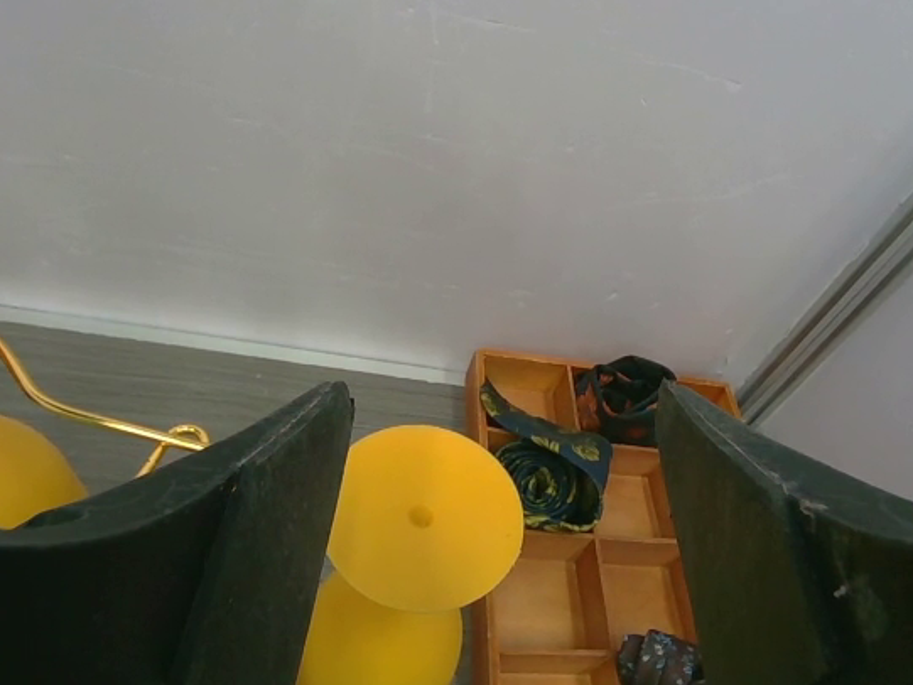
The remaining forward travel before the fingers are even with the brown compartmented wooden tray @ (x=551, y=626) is 6 cm.
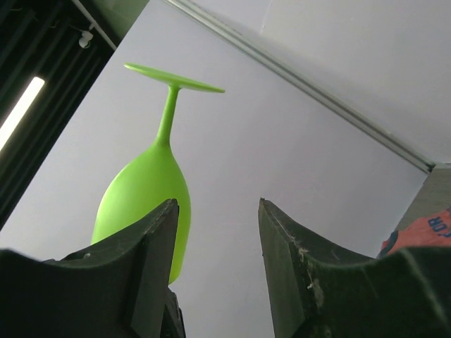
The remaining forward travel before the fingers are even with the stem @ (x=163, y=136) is 8 cm.
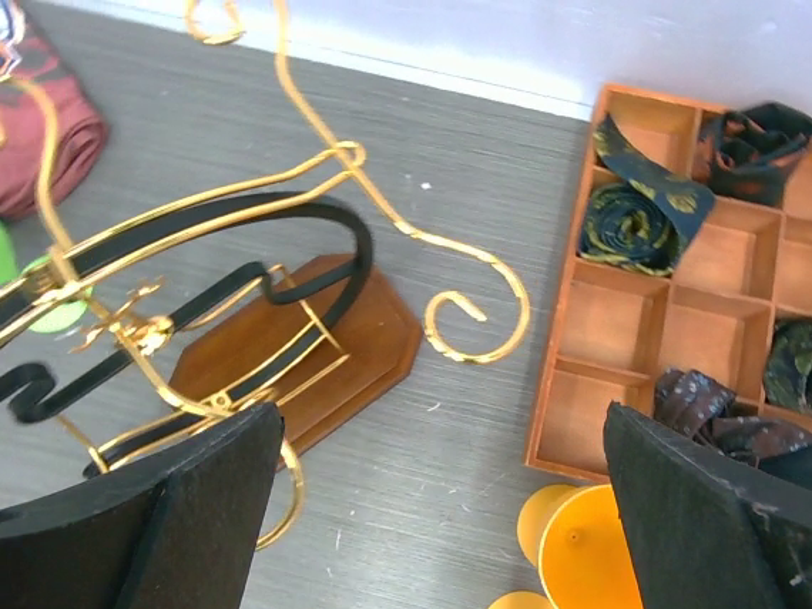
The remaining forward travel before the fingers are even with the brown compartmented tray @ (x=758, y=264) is 29 cm.
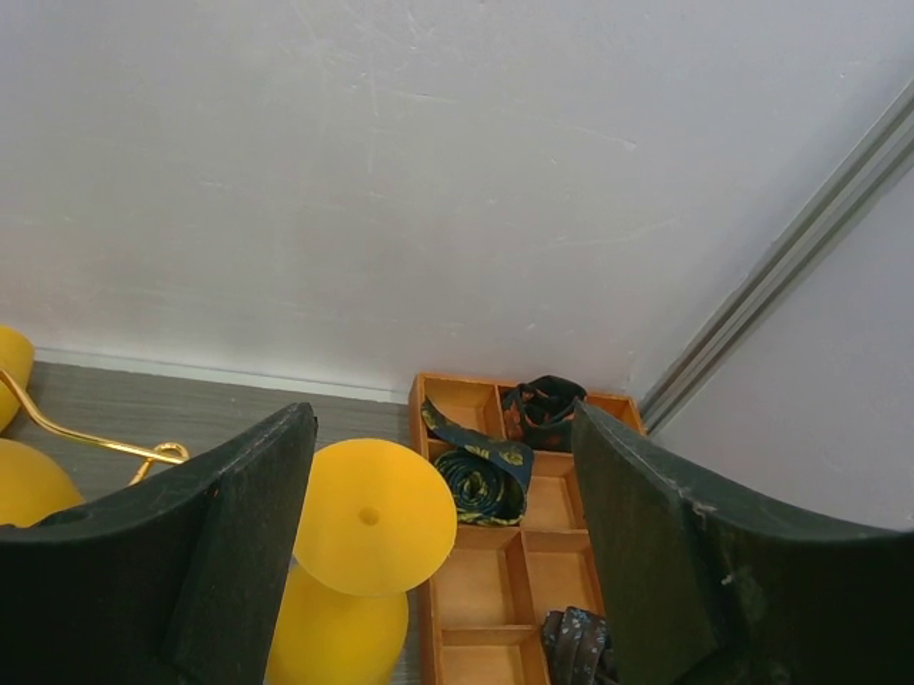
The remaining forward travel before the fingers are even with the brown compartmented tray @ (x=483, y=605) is 6 cm.
